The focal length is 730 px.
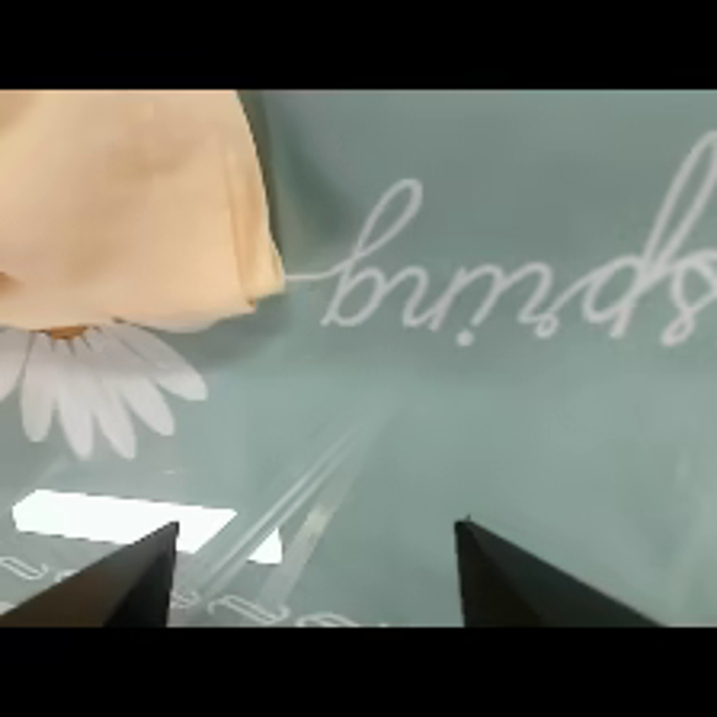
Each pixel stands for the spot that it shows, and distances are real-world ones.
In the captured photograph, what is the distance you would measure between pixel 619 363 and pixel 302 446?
9.6cm

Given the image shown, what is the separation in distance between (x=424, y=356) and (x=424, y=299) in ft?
0.055

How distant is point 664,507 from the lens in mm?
191

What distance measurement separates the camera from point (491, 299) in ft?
0.617

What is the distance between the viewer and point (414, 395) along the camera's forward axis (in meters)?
0.208

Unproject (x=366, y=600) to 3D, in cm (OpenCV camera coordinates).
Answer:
(1.8, 6.7, 24.5)

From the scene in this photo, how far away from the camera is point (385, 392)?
8.32 inches

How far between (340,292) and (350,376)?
25 mm

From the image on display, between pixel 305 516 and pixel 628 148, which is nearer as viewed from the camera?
pixel 628 148

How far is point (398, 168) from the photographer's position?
18.6cm

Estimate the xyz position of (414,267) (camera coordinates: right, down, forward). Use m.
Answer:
(0.027, -0.034, 0.193)

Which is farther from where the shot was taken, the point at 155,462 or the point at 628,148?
the point at 155,462

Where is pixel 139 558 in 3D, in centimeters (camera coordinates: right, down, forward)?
(-3.9, 3.6, 16.6)

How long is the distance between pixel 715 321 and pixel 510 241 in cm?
5.0

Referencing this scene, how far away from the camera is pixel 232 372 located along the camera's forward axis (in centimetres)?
23.0

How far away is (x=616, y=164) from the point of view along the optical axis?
165 mm

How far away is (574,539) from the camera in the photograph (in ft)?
0.673

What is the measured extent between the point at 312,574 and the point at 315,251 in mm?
111

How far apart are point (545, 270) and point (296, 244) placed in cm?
6.7

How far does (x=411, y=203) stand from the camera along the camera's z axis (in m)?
0.188

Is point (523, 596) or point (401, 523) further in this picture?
point (401, 523)
